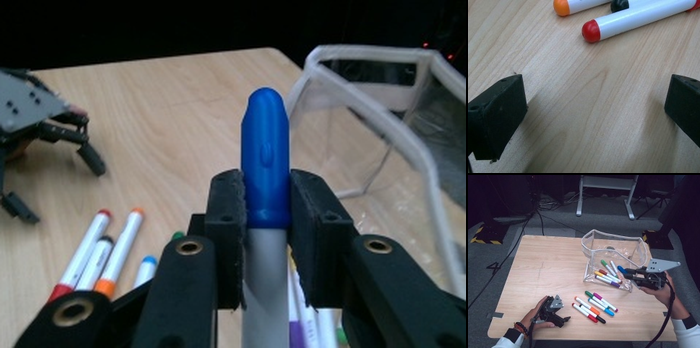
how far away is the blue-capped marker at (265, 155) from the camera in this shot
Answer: The depth is 98 mm.
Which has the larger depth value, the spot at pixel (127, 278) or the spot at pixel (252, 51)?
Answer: The spot at pixel (252, 51) is farther.
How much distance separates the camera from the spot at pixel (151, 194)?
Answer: About 387 mm from the camera.
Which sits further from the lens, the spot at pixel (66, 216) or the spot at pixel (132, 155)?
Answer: The spot at pixel (132, 155).
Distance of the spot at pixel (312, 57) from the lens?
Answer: Somewhere near 262 mm.
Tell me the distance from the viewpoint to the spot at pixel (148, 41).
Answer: Somewhere near 1220 mm.
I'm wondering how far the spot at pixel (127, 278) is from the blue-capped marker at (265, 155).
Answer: About 265 mm, straight-line.
